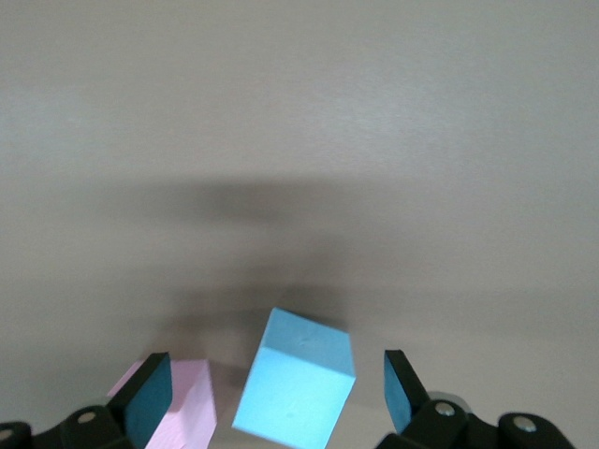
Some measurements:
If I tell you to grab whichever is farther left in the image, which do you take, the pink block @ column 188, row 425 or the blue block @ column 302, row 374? the pink block
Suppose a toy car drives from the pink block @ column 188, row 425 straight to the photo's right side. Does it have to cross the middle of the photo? yes
